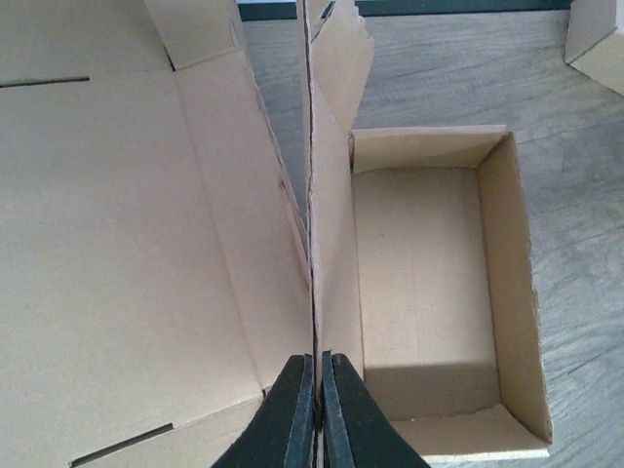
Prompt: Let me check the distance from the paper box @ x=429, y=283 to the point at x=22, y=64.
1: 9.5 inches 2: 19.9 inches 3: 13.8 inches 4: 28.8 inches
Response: 3: 13.8 inches

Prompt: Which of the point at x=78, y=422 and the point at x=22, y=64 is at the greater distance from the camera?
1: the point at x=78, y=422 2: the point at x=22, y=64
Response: 2: the point at x=22, y=64

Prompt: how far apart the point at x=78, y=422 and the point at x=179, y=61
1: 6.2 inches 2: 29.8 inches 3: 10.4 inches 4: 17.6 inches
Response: 3: 10.4 inches

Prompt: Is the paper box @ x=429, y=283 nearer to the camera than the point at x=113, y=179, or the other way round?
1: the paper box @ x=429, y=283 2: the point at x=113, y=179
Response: 2: the point at x=113, y=179

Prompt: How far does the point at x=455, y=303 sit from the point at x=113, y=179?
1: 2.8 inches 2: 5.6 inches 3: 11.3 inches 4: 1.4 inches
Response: 3: 11.3 inches

